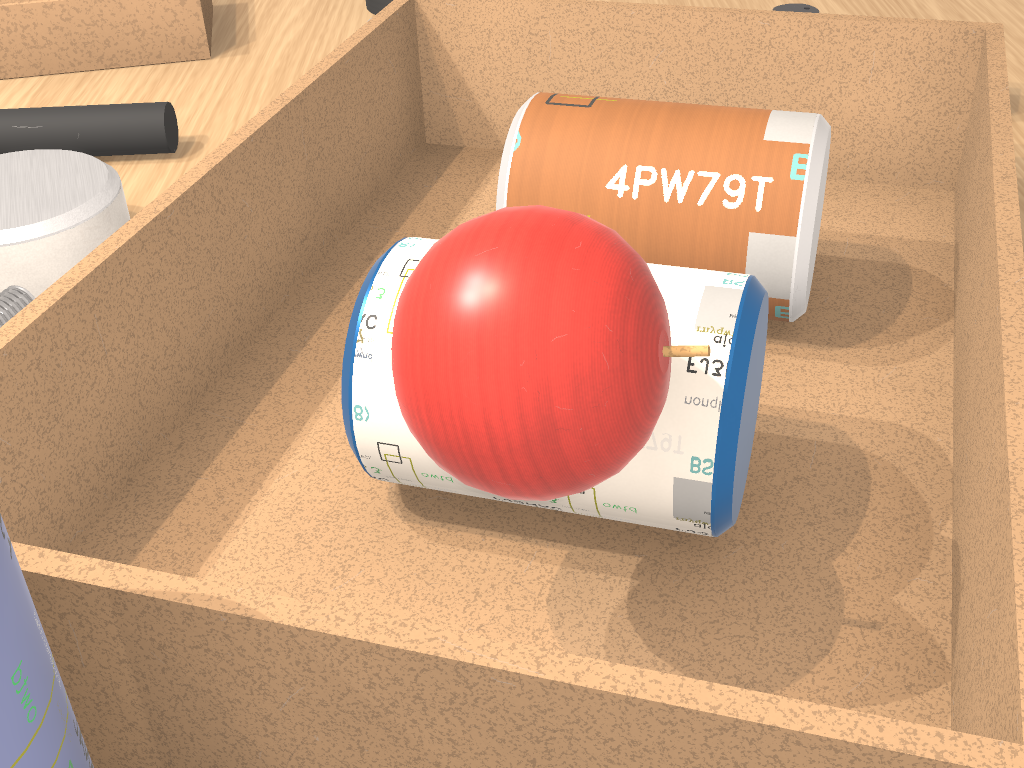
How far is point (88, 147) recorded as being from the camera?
0.584 m

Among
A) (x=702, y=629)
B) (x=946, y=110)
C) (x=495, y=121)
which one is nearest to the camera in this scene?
(x=702, y=629)

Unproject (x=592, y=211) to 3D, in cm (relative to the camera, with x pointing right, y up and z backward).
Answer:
(2.8, 5.9, -41.3)

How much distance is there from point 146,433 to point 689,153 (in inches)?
7.92

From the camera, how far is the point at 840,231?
49.9cm

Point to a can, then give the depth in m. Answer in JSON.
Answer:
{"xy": [681, 182], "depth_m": 0.404}

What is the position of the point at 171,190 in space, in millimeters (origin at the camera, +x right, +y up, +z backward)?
(-110, 62, -387)

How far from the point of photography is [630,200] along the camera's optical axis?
0.409 metres

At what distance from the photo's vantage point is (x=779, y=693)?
0.301 meters

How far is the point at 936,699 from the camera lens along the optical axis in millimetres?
297

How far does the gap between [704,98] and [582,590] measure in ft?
0.924

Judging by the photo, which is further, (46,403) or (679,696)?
(46,403)

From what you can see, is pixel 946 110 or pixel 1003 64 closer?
pixel 1003 64

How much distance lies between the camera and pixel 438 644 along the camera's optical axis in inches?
8.74

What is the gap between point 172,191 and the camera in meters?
0.386

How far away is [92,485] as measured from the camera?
14.15 inches

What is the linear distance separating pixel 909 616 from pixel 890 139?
0.880 feet

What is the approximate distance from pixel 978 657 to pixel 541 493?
10.2 centimetres
